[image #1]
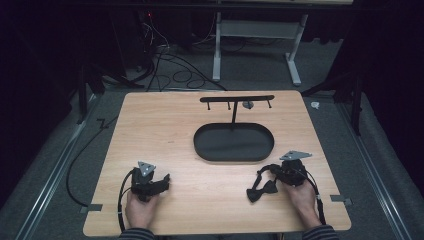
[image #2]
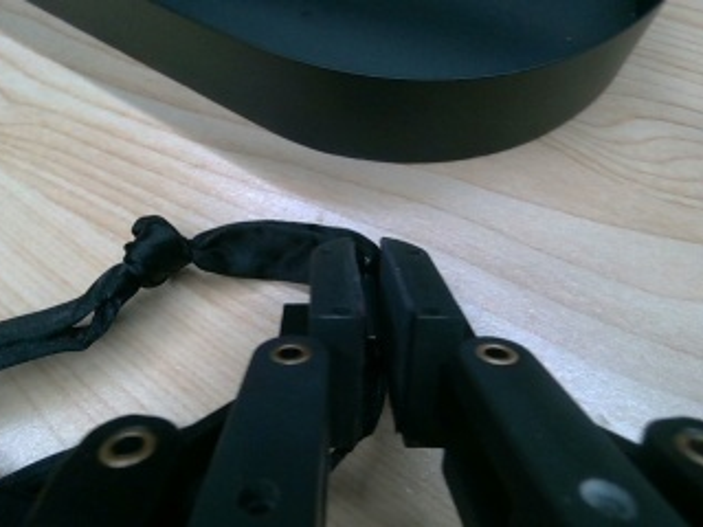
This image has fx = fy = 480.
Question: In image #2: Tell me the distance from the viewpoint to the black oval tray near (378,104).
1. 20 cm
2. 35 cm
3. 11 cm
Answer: 3.

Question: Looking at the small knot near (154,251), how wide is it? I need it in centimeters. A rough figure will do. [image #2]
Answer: 1 cm

